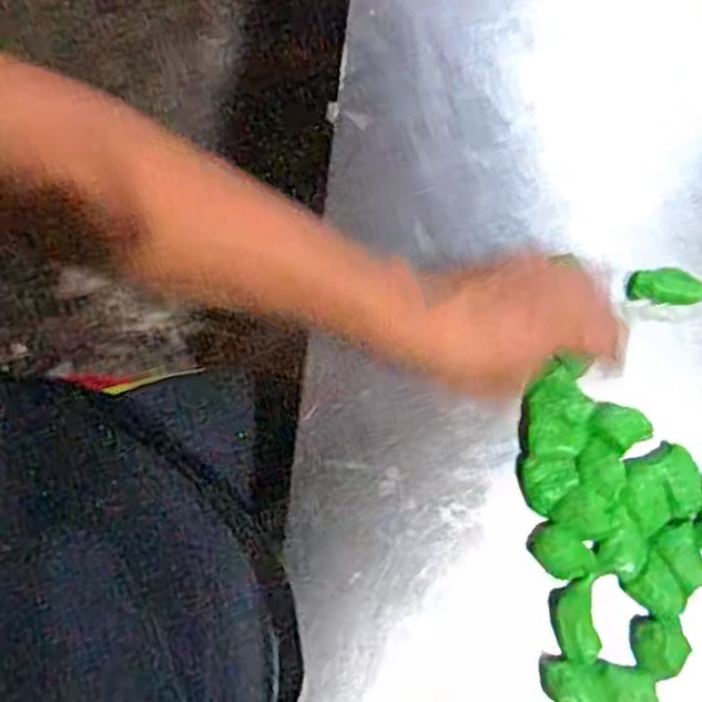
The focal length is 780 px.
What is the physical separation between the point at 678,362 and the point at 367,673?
0.30 metres

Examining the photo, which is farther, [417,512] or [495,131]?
[495,131]

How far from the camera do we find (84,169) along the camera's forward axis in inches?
13.29

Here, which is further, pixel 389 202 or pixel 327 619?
pixel 389 202

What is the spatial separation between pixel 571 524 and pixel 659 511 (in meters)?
0.06

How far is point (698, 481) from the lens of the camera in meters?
0.50

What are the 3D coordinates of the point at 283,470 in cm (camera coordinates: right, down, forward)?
(-3.7, 6.7, 44.6)

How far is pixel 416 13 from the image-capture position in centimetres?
62.3

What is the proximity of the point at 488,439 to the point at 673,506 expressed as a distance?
128mm

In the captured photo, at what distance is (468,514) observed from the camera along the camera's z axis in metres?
0.52

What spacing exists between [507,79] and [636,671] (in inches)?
17.11

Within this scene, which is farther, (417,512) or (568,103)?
(568,103)

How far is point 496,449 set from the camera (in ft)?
1.71

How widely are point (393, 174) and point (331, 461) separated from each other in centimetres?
22.3

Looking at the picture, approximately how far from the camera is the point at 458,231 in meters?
0.58

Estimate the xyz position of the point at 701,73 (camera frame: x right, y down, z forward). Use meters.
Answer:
(0.279, -0.220, 0.599)

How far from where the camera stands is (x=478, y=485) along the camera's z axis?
0.52 metres

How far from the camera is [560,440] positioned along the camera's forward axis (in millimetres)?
508

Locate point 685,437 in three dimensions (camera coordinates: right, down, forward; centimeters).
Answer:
(23.4, 6.0, 52.8)

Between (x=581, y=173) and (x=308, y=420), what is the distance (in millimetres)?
273

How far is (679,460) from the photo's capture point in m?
0.50
